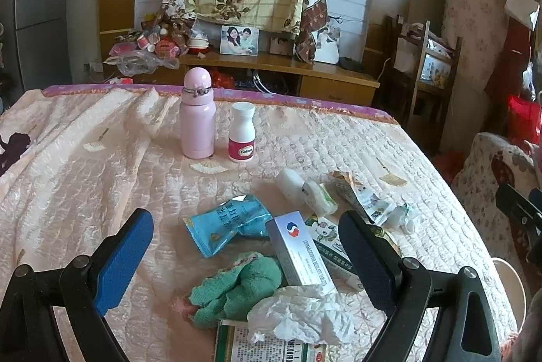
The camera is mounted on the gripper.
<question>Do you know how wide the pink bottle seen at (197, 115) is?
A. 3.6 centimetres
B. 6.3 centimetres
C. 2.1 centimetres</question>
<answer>B</answer>
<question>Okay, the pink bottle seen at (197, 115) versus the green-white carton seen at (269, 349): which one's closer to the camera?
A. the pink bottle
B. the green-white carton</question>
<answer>B</answer>
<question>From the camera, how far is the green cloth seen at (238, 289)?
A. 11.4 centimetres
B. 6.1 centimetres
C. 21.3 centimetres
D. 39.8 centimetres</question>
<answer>C</answer>
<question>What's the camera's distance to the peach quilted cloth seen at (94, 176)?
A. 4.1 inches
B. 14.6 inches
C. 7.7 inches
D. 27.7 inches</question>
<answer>B</answer>
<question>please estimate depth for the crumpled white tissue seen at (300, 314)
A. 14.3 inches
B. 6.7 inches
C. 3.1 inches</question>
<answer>B</answer>
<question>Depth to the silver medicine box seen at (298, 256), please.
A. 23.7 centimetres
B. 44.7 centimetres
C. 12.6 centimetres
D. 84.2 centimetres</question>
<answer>A</answer>
